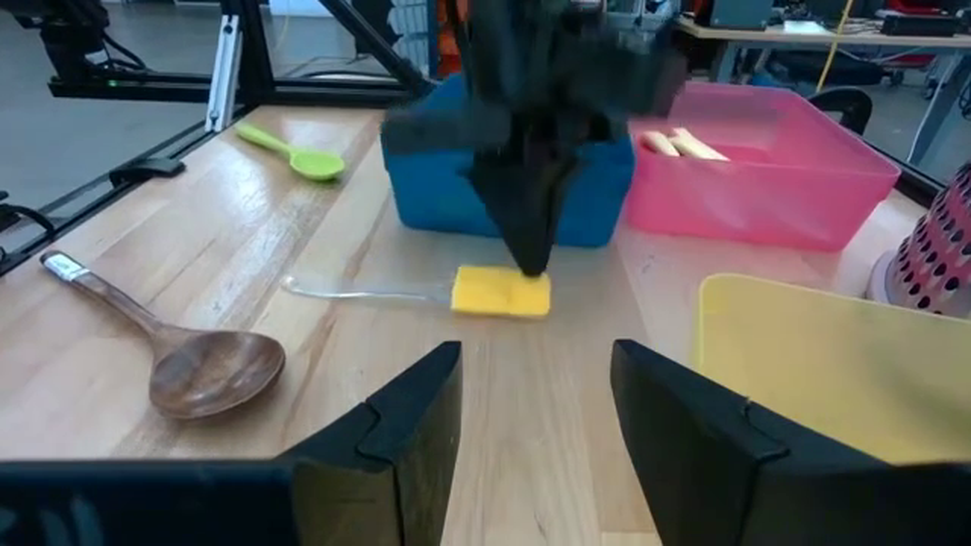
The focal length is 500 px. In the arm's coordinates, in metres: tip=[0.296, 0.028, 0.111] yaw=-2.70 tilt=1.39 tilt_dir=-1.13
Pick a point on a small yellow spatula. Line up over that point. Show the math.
Small yellow spatula: at (504, 293)
Where the gripper would land: below the picture
Gap right in the picture: about -0.001 m
Gap up in the picture: about 0.182 m
Picture right, in the arm's axes = (cos(yaw), sin(yaw)) = (cos(-2.70), sin(-2.70)) = (-0.904, -0.427)
Picture up, in the arm's axes = (-sin(yaw), cos(yaw)) = (0.427, -0.904)
Move = gap right * picture right + gap up * picture up = -0.001 * (-0.904, -0.427) + 0.182 * (0.427, -0.904) = (0.079, -0.164) m
New position = tip + move = (0.296, 0.028) + (0.079, -0.164) = (0.375, -0.136) m
Length of the move = sqrt(0.079^2 + (-0.164)^2) = 0.182 m
Already lined up (within 0.02 m)? 0.182 >= 0.02, so no
